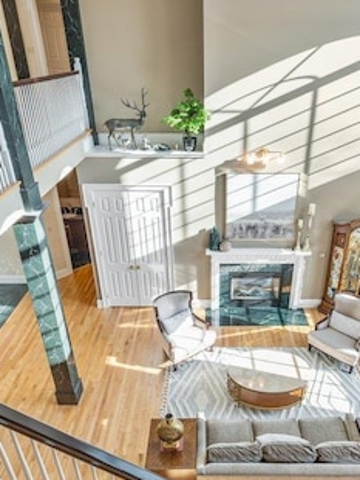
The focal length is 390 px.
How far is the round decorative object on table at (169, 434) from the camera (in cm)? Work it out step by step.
Edges: (169, 413), (169, 450)
Actual size ≈ 35.8 cm
Apparent size = 450 - 413 = 37 px
Distance from the camera = focal length · actual size / apparent size = 390 · 35.8 / 37 = 377.4 cm
